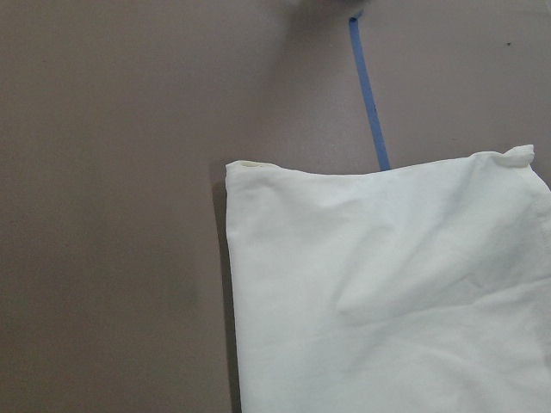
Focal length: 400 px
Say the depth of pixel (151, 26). about 35.2 centimeters
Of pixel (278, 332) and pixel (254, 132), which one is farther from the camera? pixel (254, 132)
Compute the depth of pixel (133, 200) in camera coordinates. about 29.8 centimeters
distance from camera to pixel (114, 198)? about 29.6 centimeters
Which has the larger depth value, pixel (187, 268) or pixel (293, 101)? pixel (293, 101)
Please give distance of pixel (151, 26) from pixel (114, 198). about 16.3 centimeters
